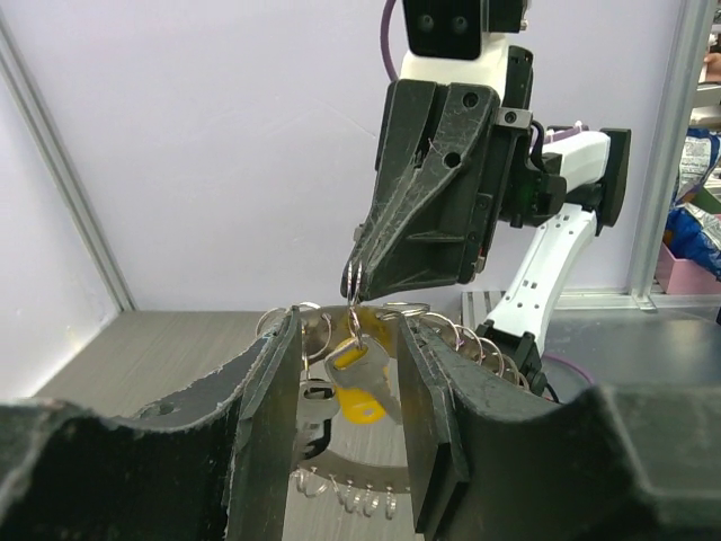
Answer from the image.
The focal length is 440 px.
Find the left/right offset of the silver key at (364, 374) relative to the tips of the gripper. right by 0.4 centimeters
